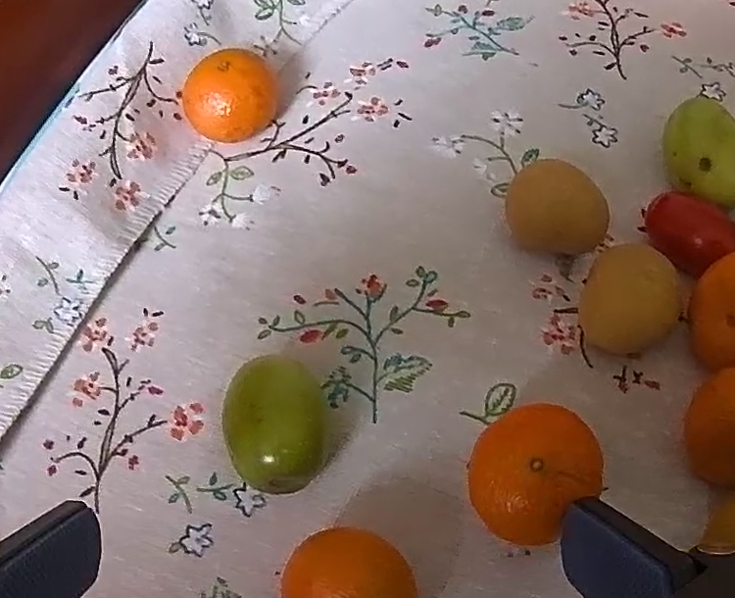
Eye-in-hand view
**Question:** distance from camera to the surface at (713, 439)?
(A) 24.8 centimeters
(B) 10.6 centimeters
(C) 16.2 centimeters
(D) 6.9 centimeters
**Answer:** (C) 16.2 centimeters

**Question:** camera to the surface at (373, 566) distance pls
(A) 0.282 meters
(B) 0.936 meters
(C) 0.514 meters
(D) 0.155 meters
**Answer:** (D) 0.155 meters

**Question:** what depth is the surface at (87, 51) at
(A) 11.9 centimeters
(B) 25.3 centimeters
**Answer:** (B) 25.3 centimeters

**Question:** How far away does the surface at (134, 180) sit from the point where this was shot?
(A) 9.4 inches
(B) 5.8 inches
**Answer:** (A) 9.4 inches

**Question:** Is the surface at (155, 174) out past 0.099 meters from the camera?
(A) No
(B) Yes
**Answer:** (B) Yes

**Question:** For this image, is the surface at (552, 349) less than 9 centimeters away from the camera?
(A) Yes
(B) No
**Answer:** (B) No

